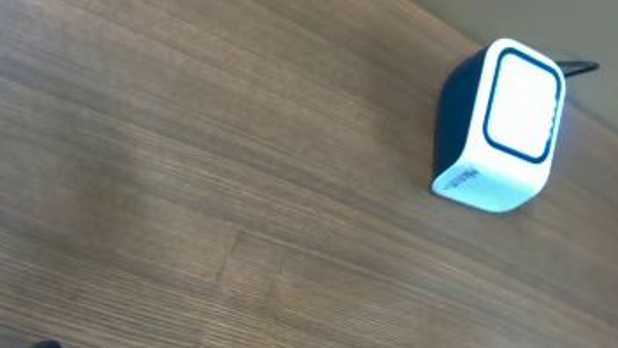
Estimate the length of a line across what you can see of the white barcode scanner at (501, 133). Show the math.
Actual span ~ 13.7 cm
Edges: (477, 206), (529, 49)
Span in the image = sqrt((529 - 477)**2 + (206 - 49)**2) = 165 px
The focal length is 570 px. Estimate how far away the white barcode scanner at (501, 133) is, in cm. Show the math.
Distance from the camera = focal length * actual span / span in the image = 570 * 13.7 / 165 = 47.3 cm
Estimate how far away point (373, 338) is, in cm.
40.9
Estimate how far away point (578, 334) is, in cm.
51.6
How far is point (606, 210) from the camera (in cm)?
60.1
